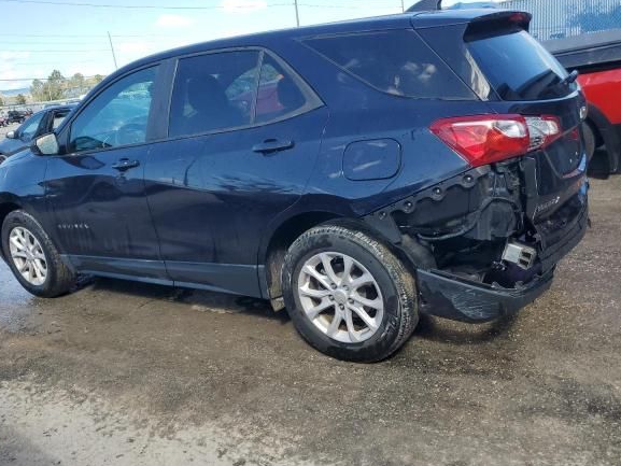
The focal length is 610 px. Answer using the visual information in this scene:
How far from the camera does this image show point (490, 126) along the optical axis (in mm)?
2854

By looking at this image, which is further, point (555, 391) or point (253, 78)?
point (253, 78)

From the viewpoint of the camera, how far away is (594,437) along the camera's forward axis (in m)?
2.59

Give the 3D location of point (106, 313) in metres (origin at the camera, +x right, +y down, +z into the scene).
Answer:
(-1.57, 0.62, 4.63)

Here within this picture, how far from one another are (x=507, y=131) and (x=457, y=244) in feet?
1.93

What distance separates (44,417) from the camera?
3.18 meters

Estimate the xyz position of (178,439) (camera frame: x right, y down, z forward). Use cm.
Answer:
(-63, 98, 286)

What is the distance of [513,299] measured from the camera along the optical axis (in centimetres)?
296

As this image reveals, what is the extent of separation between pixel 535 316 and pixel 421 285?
3.62 ft

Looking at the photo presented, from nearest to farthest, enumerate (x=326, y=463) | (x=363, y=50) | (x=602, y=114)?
(x=326, y=463)
(x=363, y=50)
(x=602, y=114)

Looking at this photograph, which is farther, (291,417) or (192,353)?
(192,353)

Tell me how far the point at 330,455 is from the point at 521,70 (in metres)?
2.20

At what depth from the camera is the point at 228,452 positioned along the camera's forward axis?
2724 millimetres

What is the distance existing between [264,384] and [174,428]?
0.55 m

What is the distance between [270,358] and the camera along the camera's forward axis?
141 inches

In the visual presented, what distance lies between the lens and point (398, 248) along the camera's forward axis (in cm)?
310

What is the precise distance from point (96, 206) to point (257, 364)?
176cm

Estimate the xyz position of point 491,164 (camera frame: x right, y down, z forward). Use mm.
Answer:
(853, -325, 2869)

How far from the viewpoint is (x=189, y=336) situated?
403 centimetres

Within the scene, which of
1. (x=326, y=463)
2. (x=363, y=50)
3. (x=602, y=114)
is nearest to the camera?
(x=326, y=463)

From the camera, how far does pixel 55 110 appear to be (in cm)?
1097

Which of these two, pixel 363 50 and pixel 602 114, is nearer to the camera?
pixel 363 50

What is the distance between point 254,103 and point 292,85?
10.7 inches
